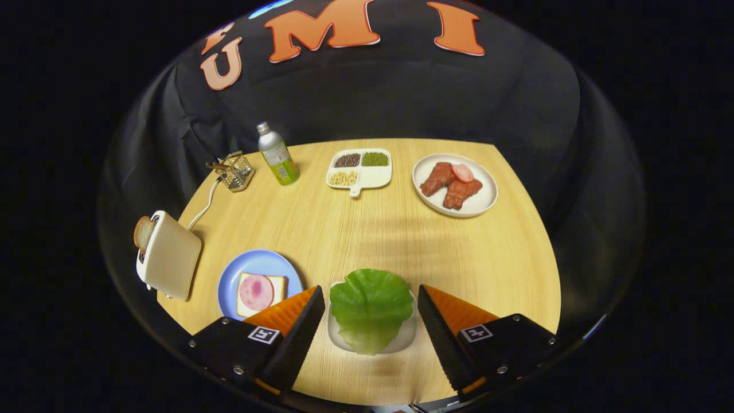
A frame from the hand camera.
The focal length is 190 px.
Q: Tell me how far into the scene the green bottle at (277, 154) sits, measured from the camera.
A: Looks like 386 millimetres.
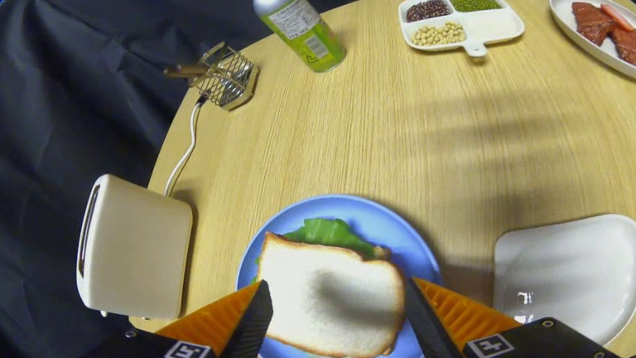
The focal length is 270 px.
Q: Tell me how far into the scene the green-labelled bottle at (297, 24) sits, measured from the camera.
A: Looks like 286 millimetres.
